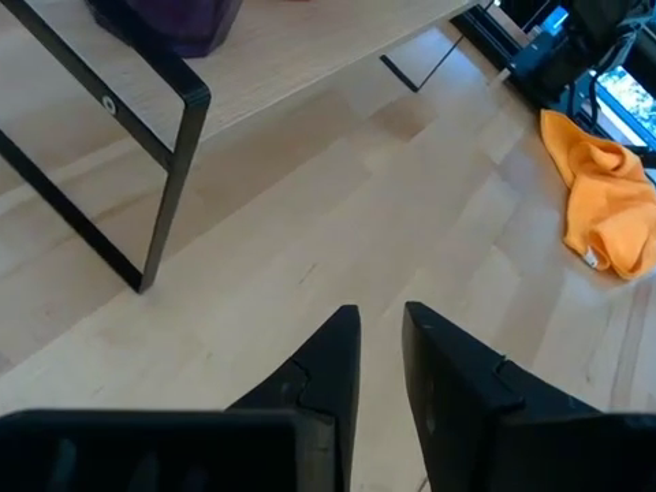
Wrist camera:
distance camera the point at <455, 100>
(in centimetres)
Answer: ~56.8 centimetres
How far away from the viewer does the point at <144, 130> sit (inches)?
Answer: ~6.8 inches
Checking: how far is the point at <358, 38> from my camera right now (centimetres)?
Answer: ~26.3 centimetres
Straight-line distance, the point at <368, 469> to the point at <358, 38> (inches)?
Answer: ~11.0 inches
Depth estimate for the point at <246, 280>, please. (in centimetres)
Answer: ~32.5 centimetres
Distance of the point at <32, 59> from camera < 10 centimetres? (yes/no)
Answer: No
